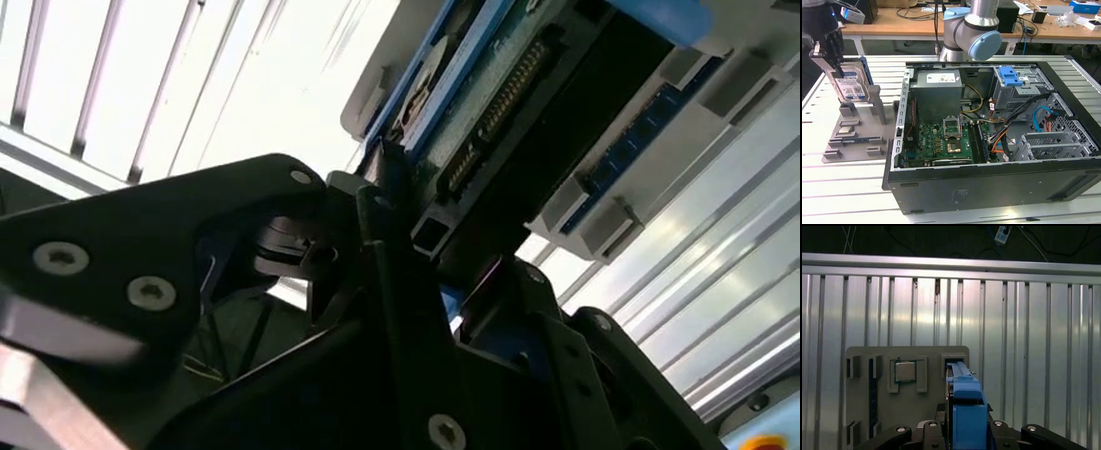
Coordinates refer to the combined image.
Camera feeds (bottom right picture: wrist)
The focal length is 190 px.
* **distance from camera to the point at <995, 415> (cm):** 32.4
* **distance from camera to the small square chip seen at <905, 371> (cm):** 30.2
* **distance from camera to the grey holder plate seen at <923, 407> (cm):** 31.1
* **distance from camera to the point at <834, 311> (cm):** 31.9
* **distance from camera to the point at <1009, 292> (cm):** 33.0
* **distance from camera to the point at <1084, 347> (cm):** 33.3
